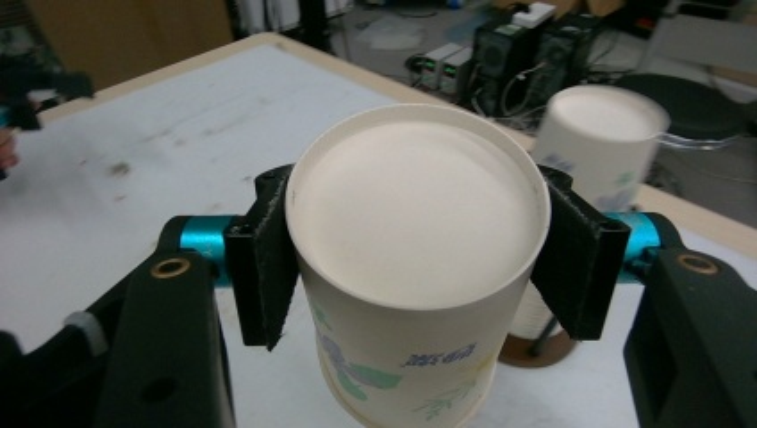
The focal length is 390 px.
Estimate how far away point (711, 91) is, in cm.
100.5
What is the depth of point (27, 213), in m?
0.407
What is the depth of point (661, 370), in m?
0.067
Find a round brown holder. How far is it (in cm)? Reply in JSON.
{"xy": [516, 353], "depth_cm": 28.7}
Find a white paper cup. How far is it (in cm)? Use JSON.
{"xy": [602, 127], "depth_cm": 18.8}
